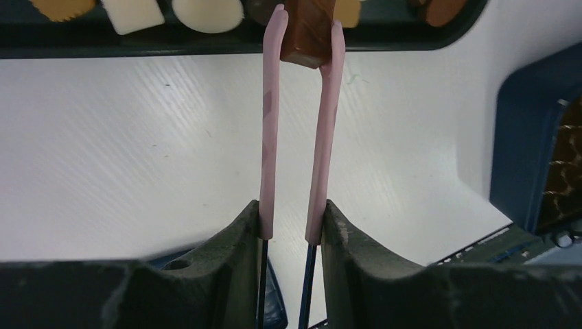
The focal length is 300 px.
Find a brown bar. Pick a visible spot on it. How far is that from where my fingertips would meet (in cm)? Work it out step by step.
Where the fingertips would meet: pixel (291, 202), depth ≈ 14.9 cm
Brown bar: pixel (306, 48), depth ≈ 12.7 cm
Forward = object depth - fingertip depth = 12.7 - 14.9 = -2.2 cm
Right of the fingertips ≈ 0.7 cm
Down from the fingertips ≈ -6.9 cm
Distance = √(forward² + right² + down²) = √((-2.2)² + 0.7² + (-6.9)²) = 7.3 cm
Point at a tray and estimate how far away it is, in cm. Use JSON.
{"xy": [536, 169], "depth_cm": 27.4}
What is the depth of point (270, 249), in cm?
31.8
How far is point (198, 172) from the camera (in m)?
0.249
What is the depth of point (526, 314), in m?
0.030
